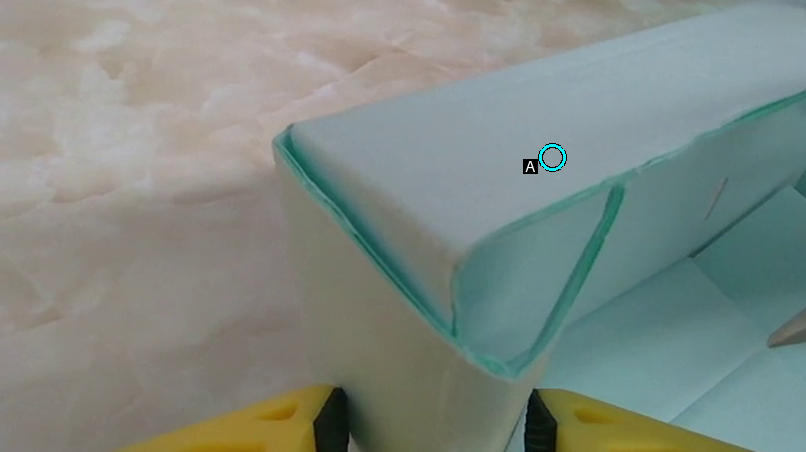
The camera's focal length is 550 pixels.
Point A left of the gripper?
No.

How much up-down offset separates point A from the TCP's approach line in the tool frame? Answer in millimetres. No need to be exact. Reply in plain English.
It's 50 millimetres up.

